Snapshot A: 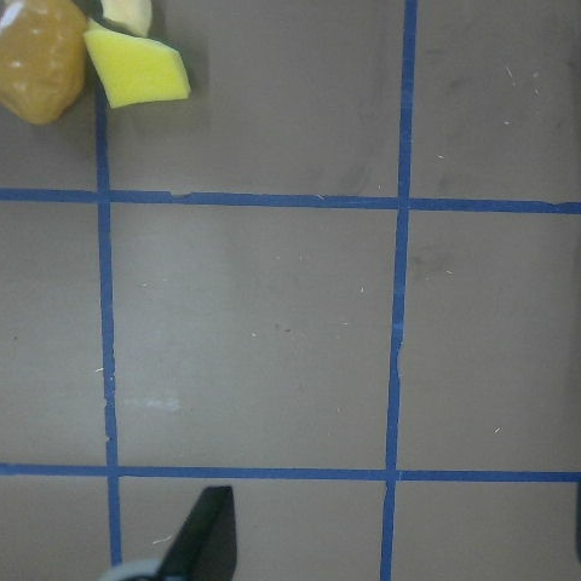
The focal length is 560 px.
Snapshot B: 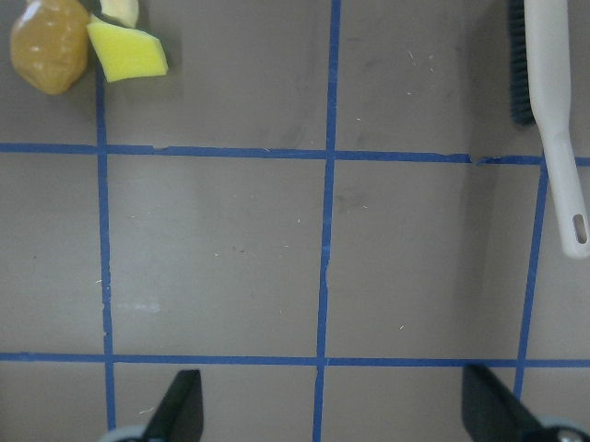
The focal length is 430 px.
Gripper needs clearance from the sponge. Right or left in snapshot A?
Right
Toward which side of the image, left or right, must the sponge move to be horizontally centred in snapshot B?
Right
